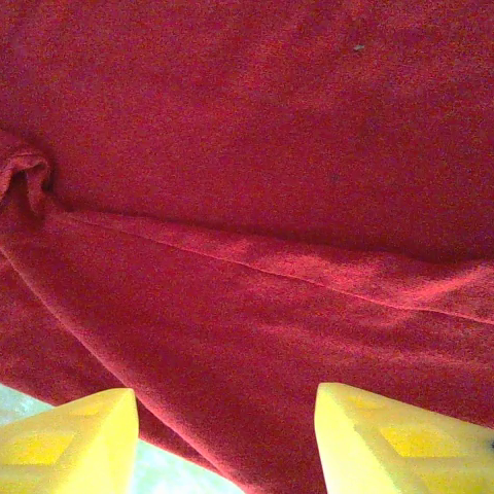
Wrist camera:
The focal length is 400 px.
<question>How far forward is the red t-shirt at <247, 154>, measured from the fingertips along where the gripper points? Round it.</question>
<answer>9cm.</answer>
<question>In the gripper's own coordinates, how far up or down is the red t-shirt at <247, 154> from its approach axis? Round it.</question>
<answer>4cm up.</answer>
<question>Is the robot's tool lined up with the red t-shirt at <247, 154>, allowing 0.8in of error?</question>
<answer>No.</answer>
